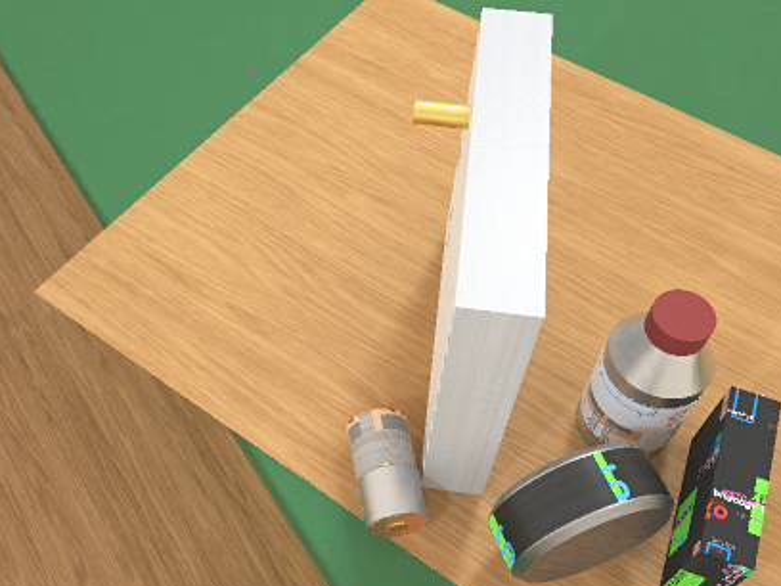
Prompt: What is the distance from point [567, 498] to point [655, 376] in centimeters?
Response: 8.1

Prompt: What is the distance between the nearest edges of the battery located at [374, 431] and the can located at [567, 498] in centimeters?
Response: 3.2

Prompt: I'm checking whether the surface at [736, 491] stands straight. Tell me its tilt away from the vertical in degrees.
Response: 90

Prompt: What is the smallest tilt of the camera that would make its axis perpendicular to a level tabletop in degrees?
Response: 36

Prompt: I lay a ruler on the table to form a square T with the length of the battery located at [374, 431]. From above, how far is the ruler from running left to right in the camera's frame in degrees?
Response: 15

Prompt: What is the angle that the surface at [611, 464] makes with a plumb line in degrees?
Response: 78

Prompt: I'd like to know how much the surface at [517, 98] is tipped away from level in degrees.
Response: 0

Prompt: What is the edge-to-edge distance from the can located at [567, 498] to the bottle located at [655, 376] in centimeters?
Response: 2.0

